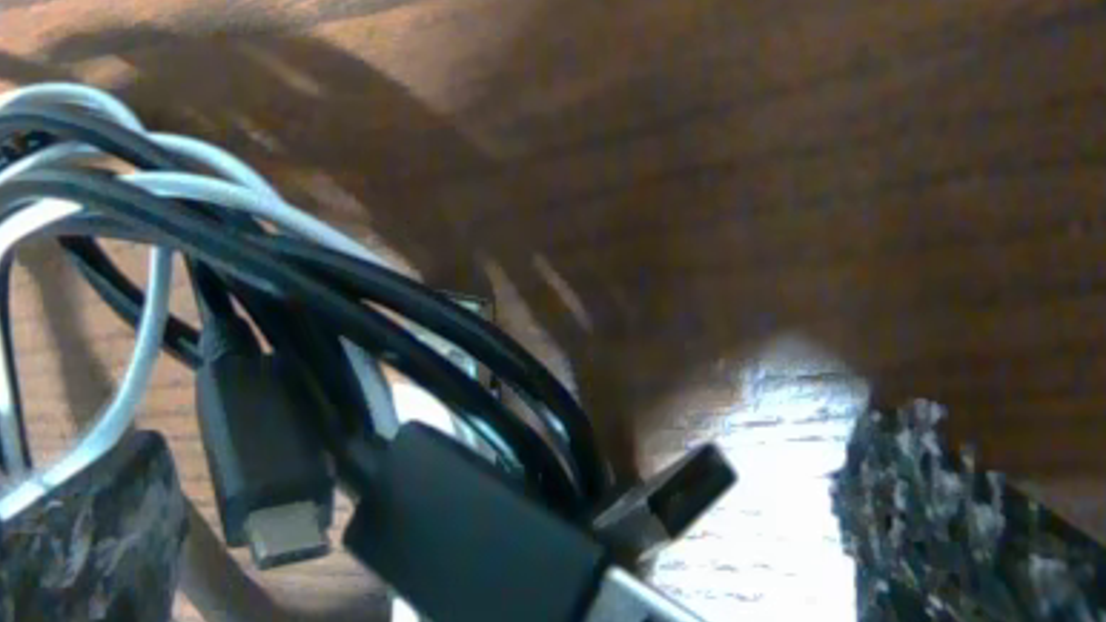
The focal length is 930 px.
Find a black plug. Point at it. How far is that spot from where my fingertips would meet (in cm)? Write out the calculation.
Where the fingertips would meet: pixel (490, 523), depth: about 9.5 cm
Black plug: pixel (267, 460), depth: about 10.3 cm
Ahead = object depth - fingertip depth = 10.3 - 9.5 = 0.8 cm
Right of the fingertips: about -2.5 cm
Down from the fingertips: about -0.4 cm
Total distance = sqrt(ahead^2 + right^2 + down^2) = sqrt(0.8^2 + (-2.5)^2 + (-0.4)^2) = 2.7 cm
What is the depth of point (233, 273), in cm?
11.0
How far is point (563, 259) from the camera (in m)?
0.113
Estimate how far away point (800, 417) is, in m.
0.100
